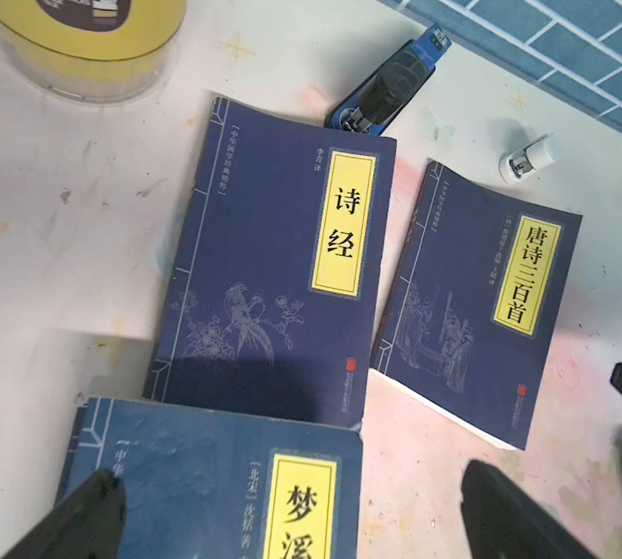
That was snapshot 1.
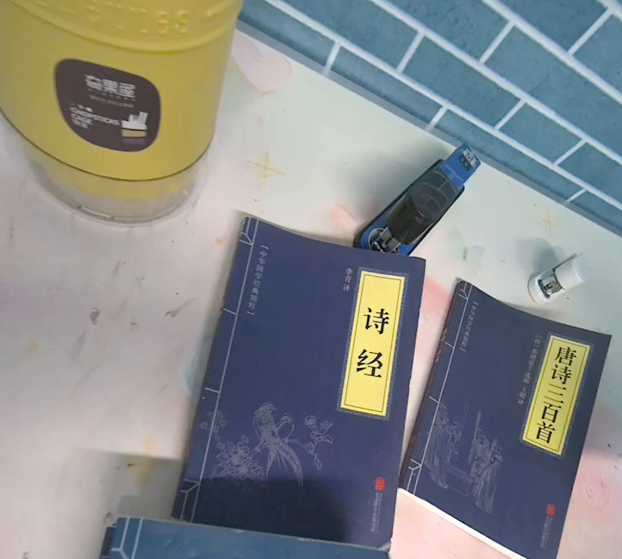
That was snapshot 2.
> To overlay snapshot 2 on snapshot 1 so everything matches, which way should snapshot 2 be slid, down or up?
Up.
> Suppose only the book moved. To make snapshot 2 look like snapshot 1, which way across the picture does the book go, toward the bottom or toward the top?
Toward the top.
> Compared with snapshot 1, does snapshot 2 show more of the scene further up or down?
Up.
